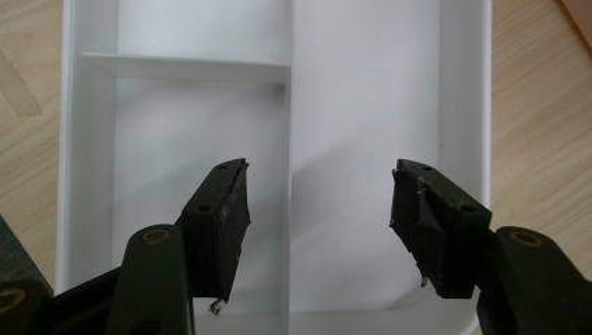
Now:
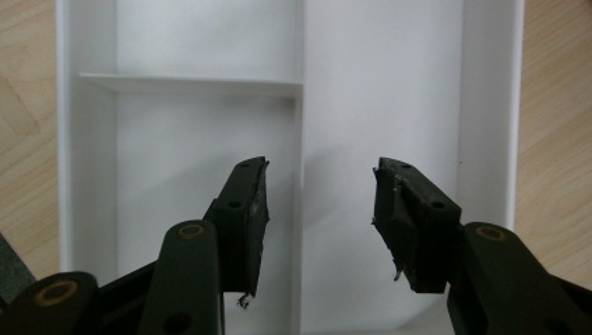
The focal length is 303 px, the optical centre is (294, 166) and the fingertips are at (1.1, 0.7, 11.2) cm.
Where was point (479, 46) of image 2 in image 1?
[454, 40]
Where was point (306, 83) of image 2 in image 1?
[295, 73]
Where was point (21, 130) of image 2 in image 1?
[23, 112]
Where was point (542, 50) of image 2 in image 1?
[514, 45]
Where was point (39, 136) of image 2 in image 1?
[40, 117]
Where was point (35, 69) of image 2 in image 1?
[39, 54]
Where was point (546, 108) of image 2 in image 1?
[520, 98]
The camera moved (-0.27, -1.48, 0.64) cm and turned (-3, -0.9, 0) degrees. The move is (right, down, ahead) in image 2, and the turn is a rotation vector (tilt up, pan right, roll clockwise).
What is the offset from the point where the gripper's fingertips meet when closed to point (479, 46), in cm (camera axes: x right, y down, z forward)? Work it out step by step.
In image 1: (454, 40)
Lens distortion: small
Corrected for the turn = (454, 40) rotated by (3, 0.9, 0) degrees = (464, 20)
Disparity in y = 20 − 46 = -26 px
Pixels from centre = 20 − 166 = -146 px
Depth = (focal length × move down − pixels from centre × move ahead) / disparity = (303 × (-1.48) − (-146) × 0.64) / (-26) = (-448.44 − (-93.44)) / (-26) = -355 / (-26) = 13.7 cm
Right of the camera ≈ 8.5 cm
Down from the camera ≈ -5.5 cm
From the fingertips = (right, down, depth) − fingertips = (8.5, -5.5, 13.7) − (1.1, 0.7, 11.2) = (7.4, -6.2, 2.5) cm
Between the fingers? no
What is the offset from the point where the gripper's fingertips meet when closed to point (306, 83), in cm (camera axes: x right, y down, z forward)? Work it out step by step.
In image 1: (295, 73)
Lens distortion: small
Corrected for the turn = (295, 73) rotated by (3, 0.9, 0) degrees = (300, 55)
Disparity in y = 55 − 83 = -28 px
Pixels from centre = 55 − 166 = -111 px
Depth = (focal length × move down − pixels from centre × move ahead) / disparity = (303 × (-1.48) − (-111) × 0.64) / (-28) = (-448.44 − (-71.04)) / (-28) = -377.4 / (-28) = 13.5 cm
Right of the camera = (x − centre x) × depth / focal length = (306 − 294) × 13.5 / 303 = 0.5 cm
Down from the camera = (y − centre y) × depth / focal length = (83 − 166) × 13.5 / 303 = -3.7 cm
From the fingertips = (right, down, depth) − fingertips = (0.5, -3.7, 13.5) − (1.1, 0.7, 11.2) = (-0.6, -4.4, 2.3) cm
Between the fingers? no
